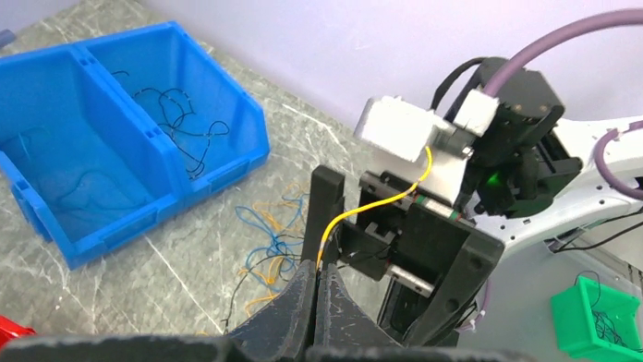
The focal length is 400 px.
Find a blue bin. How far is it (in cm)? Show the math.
Position in the image: (52, 119)
Endpoints: (4, 174), (210, 58)
Apparent span = sqrt((210 - 4)**2 + (174 - 58)**2) = 236 px
True span ~ 30.6 cm
Depth = focal length * true span / apparent span = 400 * 30.6 / 236 = 51.9 cm
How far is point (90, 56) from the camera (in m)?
0.507
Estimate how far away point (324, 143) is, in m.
0.740
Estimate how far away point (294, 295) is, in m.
0.106
